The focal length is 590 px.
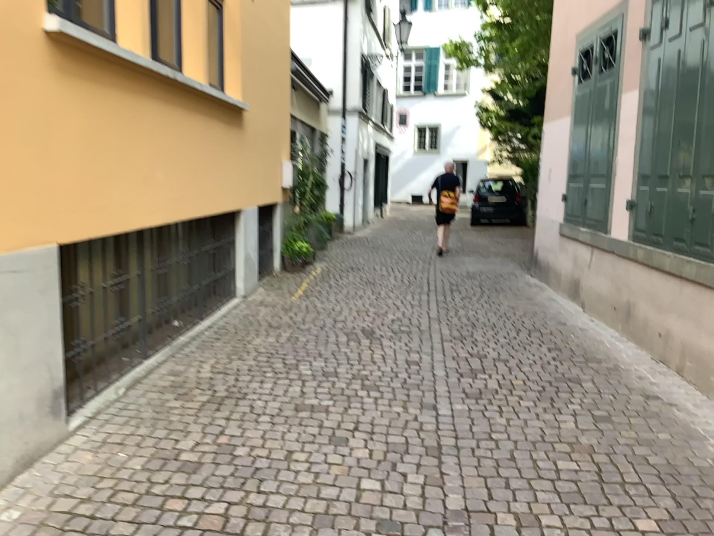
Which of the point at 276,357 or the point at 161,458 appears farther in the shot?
the point at 276,357

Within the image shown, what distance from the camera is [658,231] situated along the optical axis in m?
4.64

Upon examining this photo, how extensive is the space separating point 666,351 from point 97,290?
398 cm

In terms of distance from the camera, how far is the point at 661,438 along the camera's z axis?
10.7 ft

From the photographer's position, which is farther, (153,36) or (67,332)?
(153,36)

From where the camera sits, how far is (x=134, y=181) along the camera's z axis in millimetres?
3785

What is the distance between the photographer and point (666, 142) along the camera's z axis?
14.9 ft

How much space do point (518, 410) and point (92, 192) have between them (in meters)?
2.81

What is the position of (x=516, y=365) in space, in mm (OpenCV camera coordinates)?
(1262, 745, 4547)

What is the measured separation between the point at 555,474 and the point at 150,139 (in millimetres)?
3207

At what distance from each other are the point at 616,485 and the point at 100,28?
11.8ft

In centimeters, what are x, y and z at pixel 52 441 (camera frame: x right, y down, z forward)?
(-148, 86, 295)

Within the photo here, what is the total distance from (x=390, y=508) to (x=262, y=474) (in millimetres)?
635

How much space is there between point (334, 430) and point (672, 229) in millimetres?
2968

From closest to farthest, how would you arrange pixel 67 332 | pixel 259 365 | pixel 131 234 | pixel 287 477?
pixel 287 477
pixel 67 332
pixel 131 234
pixel 259 365

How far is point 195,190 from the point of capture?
193 inches

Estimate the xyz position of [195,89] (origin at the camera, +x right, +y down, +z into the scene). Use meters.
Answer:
(-1.26, -1.44, 4.79)

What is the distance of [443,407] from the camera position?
3715 millimetres

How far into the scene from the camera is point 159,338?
14.5 feet

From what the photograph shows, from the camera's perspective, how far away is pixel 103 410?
3.46 m

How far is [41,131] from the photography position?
2.79 m

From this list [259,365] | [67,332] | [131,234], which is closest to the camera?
[67,332]

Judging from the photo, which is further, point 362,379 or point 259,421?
point 362,379
